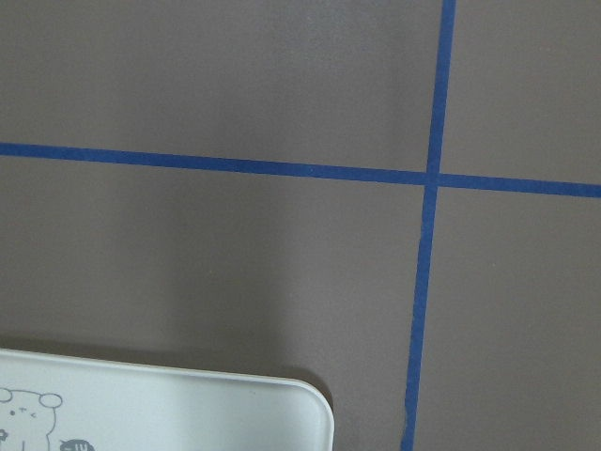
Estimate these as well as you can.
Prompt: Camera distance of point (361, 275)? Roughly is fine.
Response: Estimated at 0.34m.

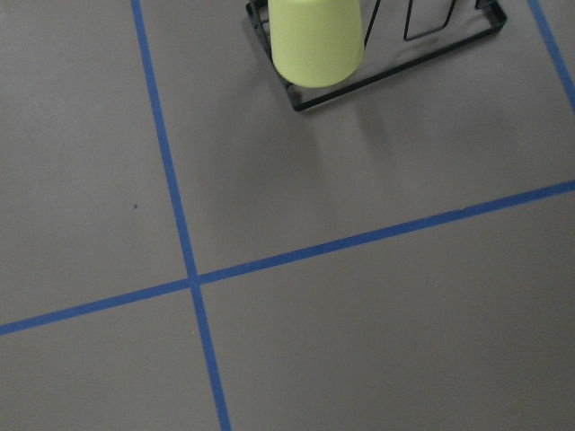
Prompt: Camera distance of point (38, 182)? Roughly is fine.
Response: Estimated at 0.43m.

